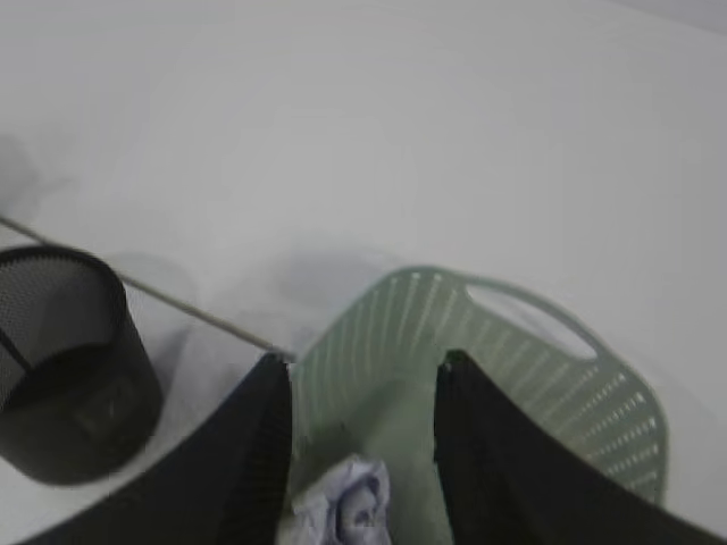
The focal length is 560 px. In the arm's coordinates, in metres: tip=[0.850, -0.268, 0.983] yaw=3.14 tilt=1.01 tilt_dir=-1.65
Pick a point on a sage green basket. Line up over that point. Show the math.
Sage green basket: at (365, 383)
Where the gripper would land: (312, 495)
Gap right in the picture ≈ 0.031 m
Gap up in the picture ≈ 0.067 m
Picture right, in the arm's axes = (cos(yaw), sin(yaw)) = (cos(3.14), sin(3.14)) = (-1.000, 0.002)
Picture up, in the arm's axes = (-sin(yaw), cos(yaw)) = (-0.002, -1.000)
Move = gap right · picture right + gap up · picture up = 0.031 · (-1.000, 0.002) + 0.067 · (-0.002, -1.000) = (-0.031, -0.067) m
New position = tip + move = (0.850, -0.268) + (-0.031, -0.067) = (0.819, -0.335) m
Length of the move = √((-0.031)² + (-0.067)²) = 0.074 m
Lined up before the move (within 0.02 m)? 0.074 ≥ 0.02, so no
